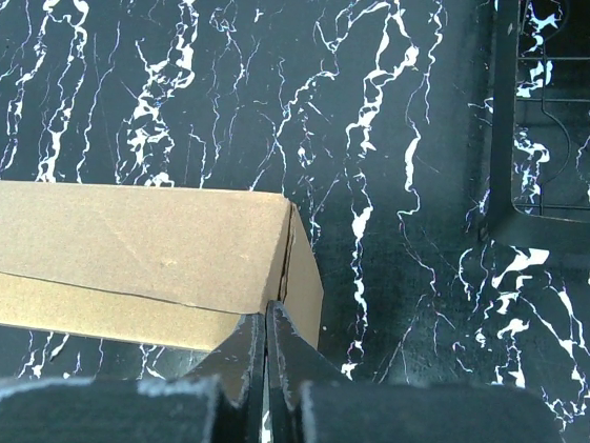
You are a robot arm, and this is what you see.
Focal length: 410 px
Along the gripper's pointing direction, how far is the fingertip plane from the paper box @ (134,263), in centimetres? 1.8cm
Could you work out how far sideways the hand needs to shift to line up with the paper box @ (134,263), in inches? 2.0in to the left
